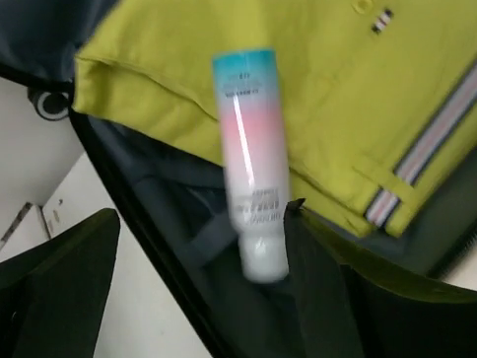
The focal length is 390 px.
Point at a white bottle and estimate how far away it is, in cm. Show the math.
Location: (246, 82)
Edge pixels: (243, 51), (268, 282)
Apparent size = sqrt((268 - 243)^2 + (282 - 51)^2) = 232 px
Real size: about 16.9 cm
Distance = focal length * real size / apparent size = 390 * 16.9 / 232 = 28.4 cm
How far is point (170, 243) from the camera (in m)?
0.30
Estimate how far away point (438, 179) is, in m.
0.27
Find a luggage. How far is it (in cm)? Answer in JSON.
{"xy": [273, 336], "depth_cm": 24.4}
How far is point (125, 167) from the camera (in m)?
0.37
